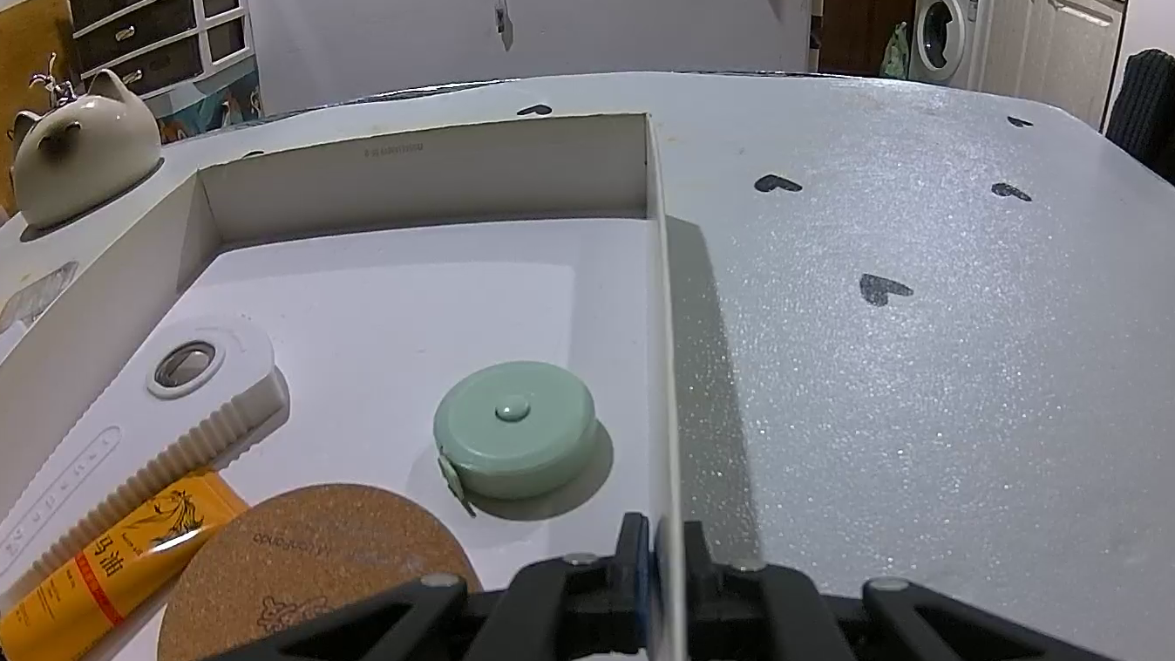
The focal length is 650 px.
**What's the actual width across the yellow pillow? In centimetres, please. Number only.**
No yellow pillow in this image

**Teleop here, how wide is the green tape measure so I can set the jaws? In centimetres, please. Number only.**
5.0

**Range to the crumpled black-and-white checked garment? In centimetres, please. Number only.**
No crumpled black-and-white checked garment visible

